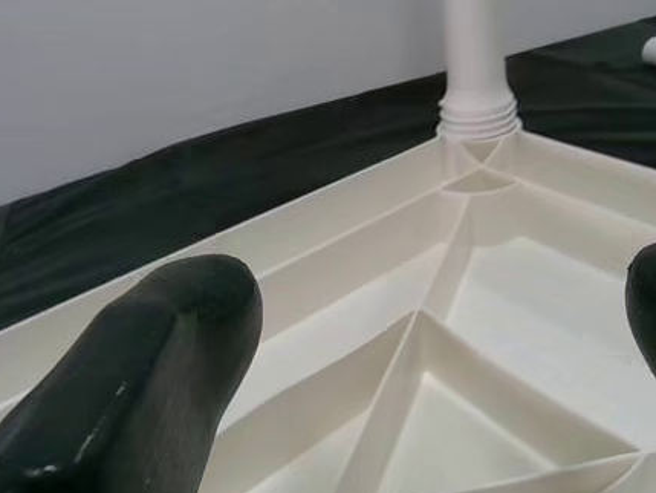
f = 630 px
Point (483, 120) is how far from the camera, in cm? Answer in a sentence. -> That's 39.5 cm.
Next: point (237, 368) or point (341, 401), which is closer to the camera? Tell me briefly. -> point (237, 368)
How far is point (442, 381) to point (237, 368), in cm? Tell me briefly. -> Straight line: 16.5 cm.
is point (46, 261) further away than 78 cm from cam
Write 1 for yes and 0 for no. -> 0
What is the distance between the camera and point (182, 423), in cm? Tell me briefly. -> 7.7 cm or so.
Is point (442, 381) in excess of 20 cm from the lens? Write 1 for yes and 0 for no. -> 1
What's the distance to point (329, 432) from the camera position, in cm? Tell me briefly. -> 22.7 cm, roughly.
